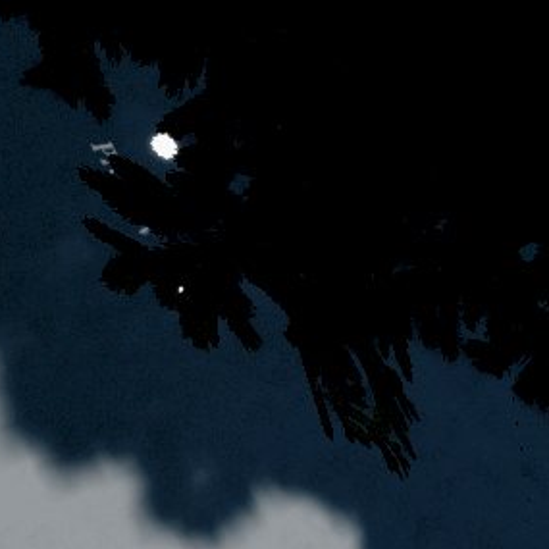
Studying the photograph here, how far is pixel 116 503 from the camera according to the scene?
8.31ft

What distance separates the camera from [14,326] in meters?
2.71

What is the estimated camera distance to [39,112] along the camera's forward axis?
344 cm

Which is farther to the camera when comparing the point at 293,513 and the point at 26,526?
the point at 293,513

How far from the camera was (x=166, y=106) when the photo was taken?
4037 millimetres

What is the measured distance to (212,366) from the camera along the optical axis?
3.18m

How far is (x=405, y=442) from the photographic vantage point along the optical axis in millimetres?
2073

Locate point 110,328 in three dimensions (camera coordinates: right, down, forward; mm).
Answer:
(-811, 276, 2972)

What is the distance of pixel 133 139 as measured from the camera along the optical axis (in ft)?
12.2

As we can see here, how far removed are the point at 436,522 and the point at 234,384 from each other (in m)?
1.45

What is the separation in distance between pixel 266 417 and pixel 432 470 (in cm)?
118

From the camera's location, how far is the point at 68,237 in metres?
3.13

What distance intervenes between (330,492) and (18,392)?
167 centimetres

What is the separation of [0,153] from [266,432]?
1984 mm

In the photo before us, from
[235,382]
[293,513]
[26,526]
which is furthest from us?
[235,382]

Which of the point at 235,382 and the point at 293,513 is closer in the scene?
the point at 293,513

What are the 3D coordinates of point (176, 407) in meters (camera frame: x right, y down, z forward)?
(-0.49, 0.67, 2.95)

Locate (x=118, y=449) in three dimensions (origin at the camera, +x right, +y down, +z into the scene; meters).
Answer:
(-0.71, 0.80, 2.66)

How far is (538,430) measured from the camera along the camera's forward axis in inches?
175

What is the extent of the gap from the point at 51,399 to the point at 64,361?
0.66 ft

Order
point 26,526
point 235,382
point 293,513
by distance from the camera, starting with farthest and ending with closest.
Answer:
point 235,382 → point 293,513 → point 26,526

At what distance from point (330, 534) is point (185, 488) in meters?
0.83
